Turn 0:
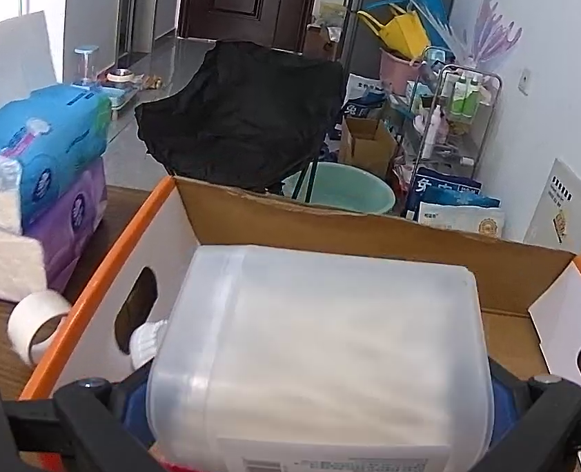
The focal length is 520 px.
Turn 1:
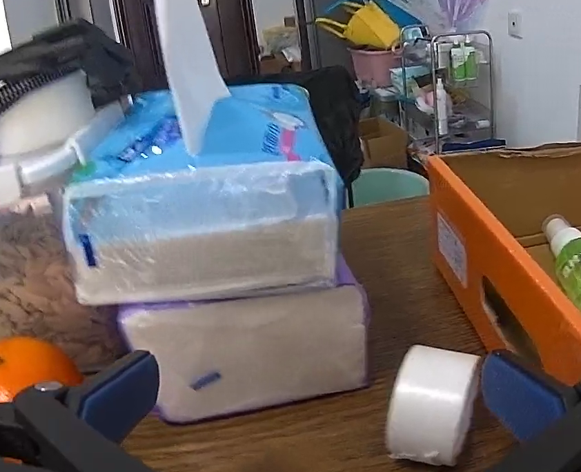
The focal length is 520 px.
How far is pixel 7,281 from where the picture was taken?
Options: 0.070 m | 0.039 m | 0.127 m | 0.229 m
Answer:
0.229 m
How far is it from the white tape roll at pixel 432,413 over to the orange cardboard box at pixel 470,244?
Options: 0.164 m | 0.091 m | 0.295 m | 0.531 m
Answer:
0.091 m
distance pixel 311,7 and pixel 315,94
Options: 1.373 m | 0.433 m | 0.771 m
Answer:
1.373 m
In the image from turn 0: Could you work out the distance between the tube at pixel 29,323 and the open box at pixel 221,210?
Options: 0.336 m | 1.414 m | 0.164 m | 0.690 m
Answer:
0.164 m
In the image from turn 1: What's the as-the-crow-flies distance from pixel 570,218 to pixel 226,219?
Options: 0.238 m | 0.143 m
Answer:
0.238 m
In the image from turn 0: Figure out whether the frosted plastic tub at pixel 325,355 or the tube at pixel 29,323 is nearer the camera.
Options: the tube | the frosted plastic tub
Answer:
the frosted plastic tub
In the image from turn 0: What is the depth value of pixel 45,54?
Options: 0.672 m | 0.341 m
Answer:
0.341 m
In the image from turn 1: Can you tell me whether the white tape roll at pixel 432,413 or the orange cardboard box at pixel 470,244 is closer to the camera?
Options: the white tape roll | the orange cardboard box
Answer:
the white tape roll
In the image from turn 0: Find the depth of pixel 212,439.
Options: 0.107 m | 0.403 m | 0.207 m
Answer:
0.107 m
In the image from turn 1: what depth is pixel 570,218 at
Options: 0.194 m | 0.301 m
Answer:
0.301 m
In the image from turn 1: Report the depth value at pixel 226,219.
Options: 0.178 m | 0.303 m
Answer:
0.178 m
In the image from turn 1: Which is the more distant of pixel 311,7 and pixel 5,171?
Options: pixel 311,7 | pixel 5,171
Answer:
pixel 311,7
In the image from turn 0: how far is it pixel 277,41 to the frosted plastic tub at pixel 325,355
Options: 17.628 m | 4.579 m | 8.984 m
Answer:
4.579 m
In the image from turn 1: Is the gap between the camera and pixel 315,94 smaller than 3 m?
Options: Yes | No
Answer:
Yes
